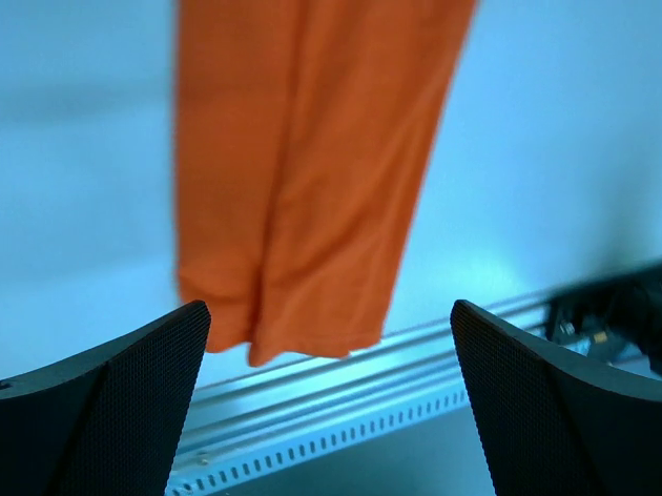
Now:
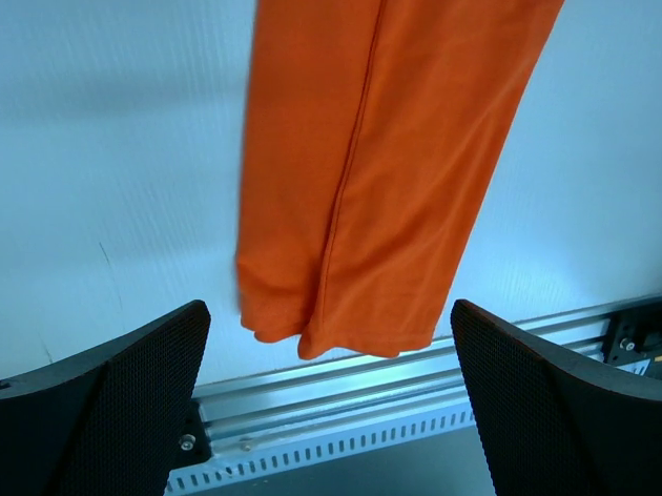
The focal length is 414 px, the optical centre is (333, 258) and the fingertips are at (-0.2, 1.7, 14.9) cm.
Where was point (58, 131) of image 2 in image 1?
out of view
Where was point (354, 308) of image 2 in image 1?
[301, 312]
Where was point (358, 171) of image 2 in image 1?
[292, 176]
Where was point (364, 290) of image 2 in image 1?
[308, 294]
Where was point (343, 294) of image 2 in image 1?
[288, 299]
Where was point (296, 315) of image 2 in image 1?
[243, 323]
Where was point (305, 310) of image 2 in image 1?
[251, 317]
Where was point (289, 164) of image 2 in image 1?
[220, 173]
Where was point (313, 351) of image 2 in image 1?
[263, 358]
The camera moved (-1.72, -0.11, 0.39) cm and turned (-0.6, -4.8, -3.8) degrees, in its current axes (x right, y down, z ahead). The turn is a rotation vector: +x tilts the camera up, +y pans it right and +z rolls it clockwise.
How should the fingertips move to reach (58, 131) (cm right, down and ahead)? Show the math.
Match in image 1: out of view, so can't triangulate
Depth: about 23.6 cm
Right of the camera: about -15.9 cm
Down from the camera: about -7.3 cm
From the fingertips = (right, down, depth) - fingertips = (-15.9, -7.3, 23.6) - (-0.2, 1.7, 14.9) = (-15.7, -9.0, 8.7) cm
Would the fingertips close on that exact spot? no
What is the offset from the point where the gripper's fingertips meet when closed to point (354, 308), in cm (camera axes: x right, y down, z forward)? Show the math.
Match in image 1: (301, 312)
Lens distortion: small
Corrected for the turn = (301, 312) rotated by (0.6, 4.8, 3.8) degrees = (332, 306)
Disparity in x = 332 - 354 = -22 px
Pixels from centre = 332 - 333 = -1 px
Depth = (focal length * move right - pixels from centre * move ahead) / disparity = (414 * (-1.72) - (-1) * 0.39) / (-22) = (-712.08 - (-0.39)) / (-22) = -711.69 / (-22) = 32.3 cm
Right of the camera = (x - centre x) * depth / focal length = (354 - 333) * 32.3 / 414 = 1.6 cm
Down from the camera = (y - centre y) * depth / focal length = (308 - 258) * 32.3 / 414 = 3.9 cm
From the fingertips = (right, down, depth) - fingertips = (1.6, 3.9, 32.3) - (-0.2, 1.7, 14.9) = (1.8, 2.2, 17.4) cm
Would the fingertips close on that exact spot? no
